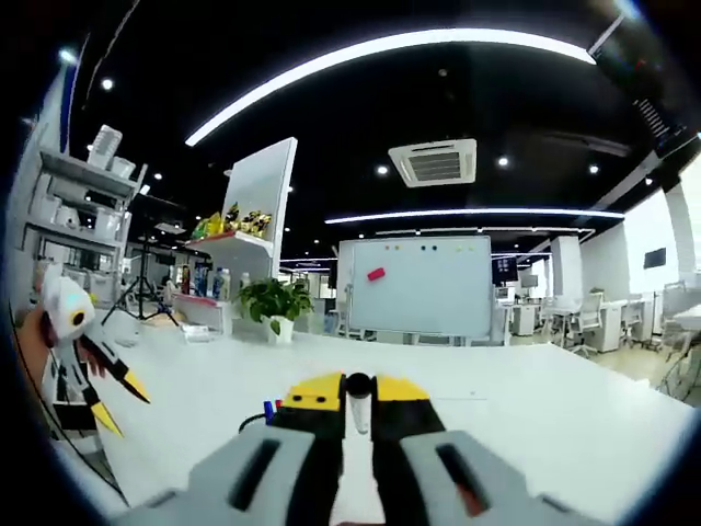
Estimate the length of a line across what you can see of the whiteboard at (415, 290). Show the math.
True span ≈ 59.3 cm
Edge pixels: (415, 237), (415, 333)
Span in the image = 333 - 237 = 96 px
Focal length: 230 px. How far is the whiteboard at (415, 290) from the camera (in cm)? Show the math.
Depth = focal length · true span / span in the image = 230 · 59.3 / 96 = 142.1 cm
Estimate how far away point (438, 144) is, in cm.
200.8
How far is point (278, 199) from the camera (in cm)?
136.0
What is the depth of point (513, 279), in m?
2.718
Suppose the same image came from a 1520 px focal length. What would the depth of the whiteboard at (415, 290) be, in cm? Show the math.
Depth = focal length · true span / span in the image = 1520 · 59.3 / 96 = 938.9 cm
